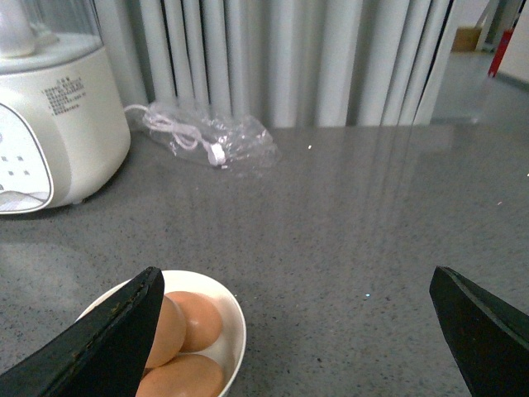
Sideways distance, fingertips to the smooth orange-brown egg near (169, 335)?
6.5 cm left
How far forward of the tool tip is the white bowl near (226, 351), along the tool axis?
7.4 cm
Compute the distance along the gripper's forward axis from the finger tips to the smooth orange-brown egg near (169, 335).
5.4 cm
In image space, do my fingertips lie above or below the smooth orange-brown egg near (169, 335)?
above
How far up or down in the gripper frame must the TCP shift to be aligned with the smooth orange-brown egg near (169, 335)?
9.7 cm down
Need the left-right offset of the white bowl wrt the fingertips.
3.6 cm left
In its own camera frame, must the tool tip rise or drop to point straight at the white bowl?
down
